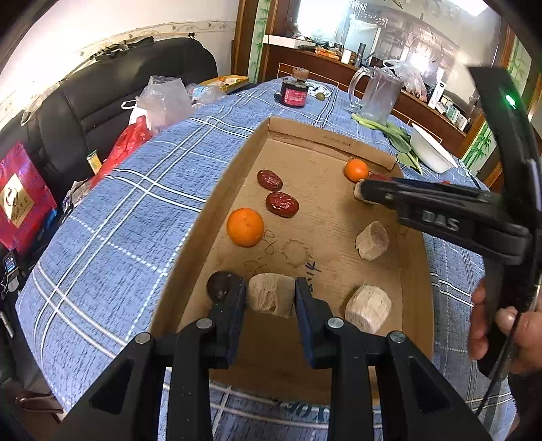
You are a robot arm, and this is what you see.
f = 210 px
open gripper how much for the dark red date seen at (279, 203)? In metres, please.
About 0.022 metres.

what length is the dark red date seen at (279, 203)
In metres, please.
Roughly 0.032 metres.

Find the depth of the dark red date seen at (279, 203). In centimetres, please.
The dark red date seen at (279, 203) sits about 19.5 centimetres away.

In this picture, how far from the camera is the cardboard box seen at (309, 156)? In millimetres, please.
Around 278 millimetres.

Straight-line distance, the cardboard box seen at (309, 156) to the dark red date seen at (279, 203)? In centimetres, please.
It comes to 12.2 centimetres.

